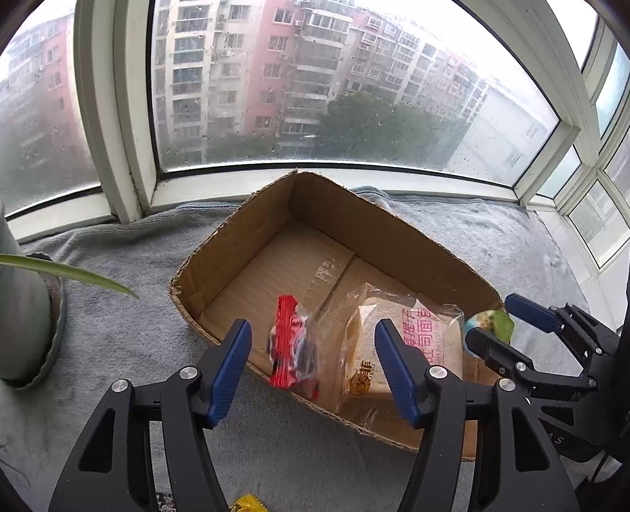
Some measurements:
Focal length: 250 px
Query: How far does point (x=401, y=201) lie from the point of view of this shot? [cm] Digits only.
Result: 34.9
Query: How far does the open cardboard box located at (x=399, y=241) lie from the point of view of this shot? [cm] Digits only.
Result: 23.0
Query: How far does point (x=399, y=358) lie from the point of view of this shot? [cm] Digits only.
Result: 8.4
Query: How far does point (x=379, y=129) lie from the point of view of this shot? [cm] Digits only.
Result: 29.3
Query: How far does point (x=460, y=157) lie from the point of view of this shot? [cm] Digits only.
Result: 38.2
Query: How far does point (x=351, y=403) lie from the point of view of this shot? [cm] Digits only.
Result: 15.6
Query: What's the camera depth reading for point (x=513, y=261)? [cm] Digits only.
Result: 35.7
